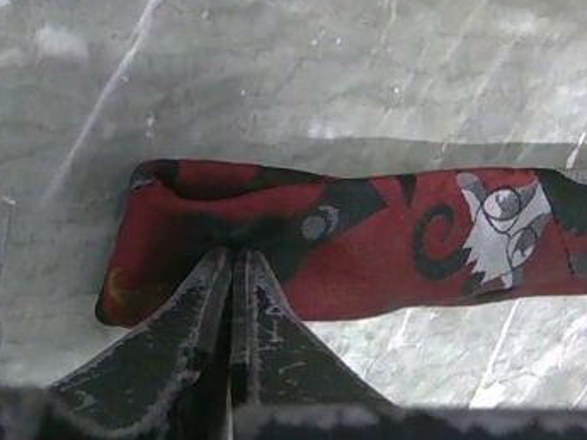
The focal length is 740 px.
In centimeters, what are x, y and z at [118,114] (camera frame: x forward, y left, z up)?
(13.6, 3.3, 2.0)

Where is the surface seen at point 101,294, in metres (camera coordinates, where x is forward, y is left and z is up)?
(0.148, 0.039, -0.015)

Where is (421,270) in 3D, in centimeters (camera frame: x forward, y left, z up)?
(17.9, -3.0, -1.2)

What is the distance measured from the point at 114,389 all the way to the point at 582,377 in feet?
0.72

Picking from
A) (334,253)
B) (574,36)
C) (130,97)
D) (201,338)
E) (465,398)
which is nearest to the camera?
(201,338)

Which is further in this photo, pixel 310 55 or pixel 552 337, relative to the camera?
pixel 552 337

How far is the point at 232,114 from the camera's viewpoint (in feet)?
0.48

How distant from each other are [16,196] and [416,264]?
92mm

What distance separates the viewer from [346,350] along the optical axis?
7.65 inches

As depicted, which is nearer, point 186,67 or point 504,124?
point 186,67

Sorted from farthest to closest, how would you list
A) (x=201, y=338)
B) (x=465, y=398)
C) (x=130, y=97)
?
(x=465, y=398) > (x=130, y=97) > (x=201, y=338)

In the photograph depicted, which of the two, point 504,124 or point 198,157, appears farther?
point 504,124

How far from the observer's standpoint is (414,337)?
20.6 centimetres

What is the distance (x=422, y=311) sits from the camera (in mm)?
203

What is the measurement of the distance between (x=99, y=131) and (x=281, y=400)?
76 millimetres

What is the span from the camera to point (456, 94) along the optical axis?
0.17 metres

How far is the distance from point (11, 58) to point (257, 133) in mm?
52

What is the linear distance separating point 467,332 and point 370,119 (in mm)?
81

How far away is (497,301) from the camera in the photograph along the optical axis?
21.8 centimetres

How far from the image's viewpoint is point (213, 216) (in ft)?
0.48

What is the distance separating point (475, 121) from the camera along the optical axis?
18.2cm

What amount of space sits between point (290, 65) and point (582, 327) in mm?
151

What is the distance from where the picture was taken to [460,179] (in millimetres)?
182
